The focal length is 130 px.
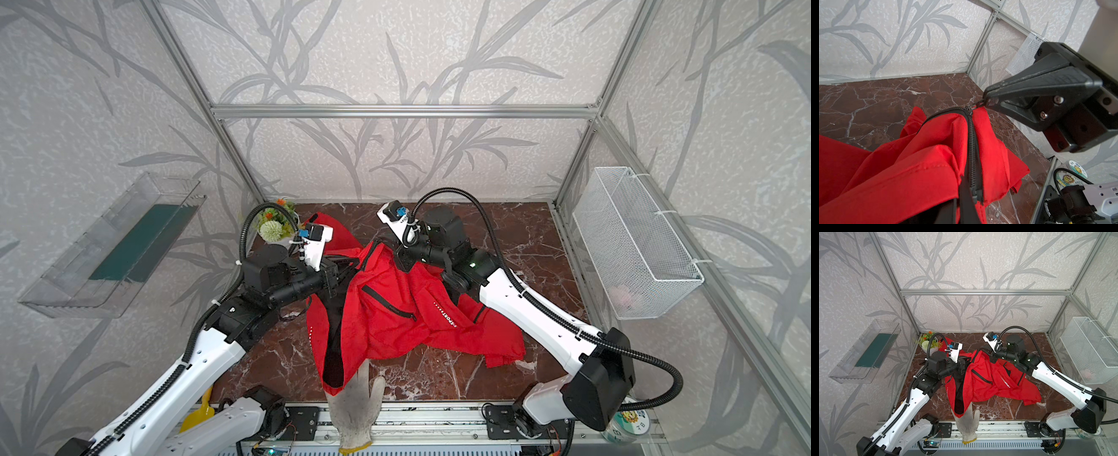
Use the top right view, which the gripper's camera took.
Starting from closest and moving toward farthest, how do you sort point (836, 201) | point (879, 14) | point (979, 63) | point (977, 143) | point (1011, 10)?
1. point (836, 201)
2. point (977, 143)
3. point (879, 14)
4. point (1011, 10)
5. point (979, 63)

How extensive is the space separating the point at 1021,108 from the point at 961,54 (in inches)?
29.42

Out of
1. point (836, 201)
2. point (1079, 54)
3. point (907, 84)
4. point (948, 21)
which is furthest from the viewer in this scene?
point (948, 21)

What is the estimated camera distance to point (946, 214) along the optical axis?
6.1 cm

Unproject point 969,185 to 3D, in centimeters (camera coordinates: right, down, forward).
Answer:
(0.0, 4.7, 8.8)

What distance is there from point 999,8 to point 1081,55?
0.735 metres

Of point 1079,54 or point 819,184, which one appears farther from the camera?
point 819,184

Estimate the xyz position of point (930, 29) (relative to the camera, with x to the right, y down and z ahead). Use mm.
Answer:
(-171, -345, 548)

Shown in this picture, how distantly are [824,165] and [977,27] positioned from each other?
826 millimetres

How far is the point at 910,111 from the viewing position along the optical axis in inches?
18.32

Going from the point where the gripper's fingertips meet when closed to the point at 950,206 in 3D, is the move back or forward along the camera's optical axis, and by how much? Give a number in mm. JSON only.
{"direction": "back", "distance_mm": 29}

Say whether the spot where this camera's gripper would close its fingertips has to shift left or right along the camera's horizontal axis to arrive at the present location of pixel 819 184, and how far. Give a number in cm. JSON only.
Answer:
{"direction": "left", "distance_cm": 29.9}

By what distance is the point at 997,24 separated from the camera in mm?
747

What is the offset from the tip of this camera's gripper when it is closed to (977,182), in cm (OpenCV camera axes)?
(1.5, 0.2, 0.9)

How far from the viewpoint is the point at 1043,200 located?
1.602ft

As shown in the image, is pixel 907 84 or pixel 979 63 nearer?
pixel 907 84

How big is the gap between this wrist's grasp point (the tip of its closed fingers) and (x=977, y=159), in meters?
0.026

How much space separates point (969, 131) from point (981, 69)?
2.730 ft

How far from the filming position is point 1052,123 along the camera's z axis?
13.9cm

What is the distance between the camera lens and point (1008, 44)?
0.742 meters

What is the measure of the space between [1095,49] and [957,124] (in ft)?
0.456

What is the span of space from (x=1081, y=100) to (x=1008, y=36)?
73.7cm

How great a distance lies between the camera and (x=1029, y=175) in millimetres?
552

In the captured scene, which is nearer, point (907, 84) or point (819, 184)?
point (819, 184)

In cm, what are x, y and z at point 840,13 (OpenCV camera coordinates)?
(-36.6, -26.2, 32.9)

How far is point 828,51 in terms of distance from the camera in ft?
1.180

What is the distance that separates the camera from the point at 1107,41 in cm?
11.1
